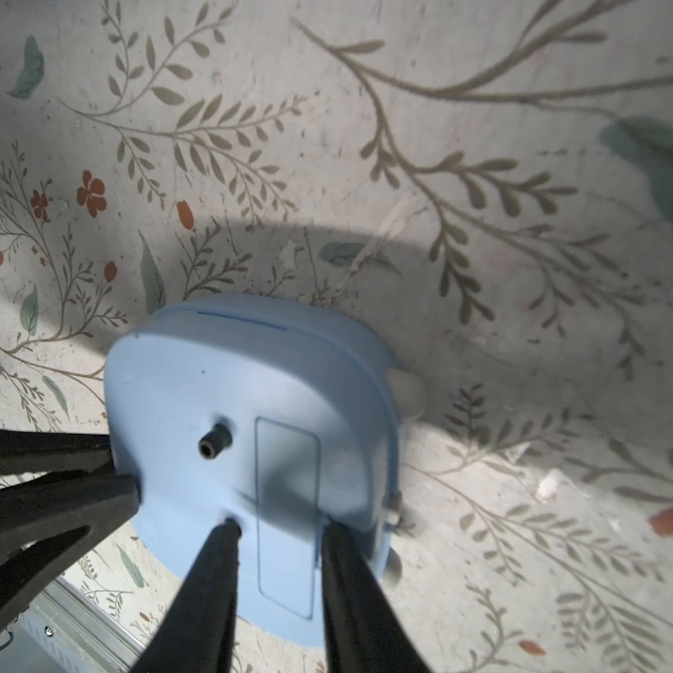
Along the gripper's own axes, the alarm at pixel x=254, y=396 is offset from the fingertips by 7 millimeters left, 33 millimeters up and 13 millimeters forward.
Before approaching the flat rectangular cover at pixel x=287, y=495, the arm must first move 1 millimeter right and 9 millimeters up.
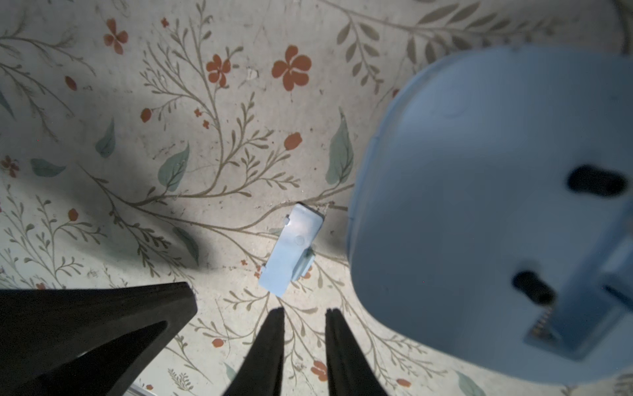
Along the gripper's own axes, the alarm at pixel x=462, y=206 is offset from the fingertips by 45 millimeters right, 56 millimeters up and 5 millimeters back.
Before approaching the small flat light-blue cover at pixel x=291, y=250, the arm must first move 10 millimeters left and 3 millimeters up.
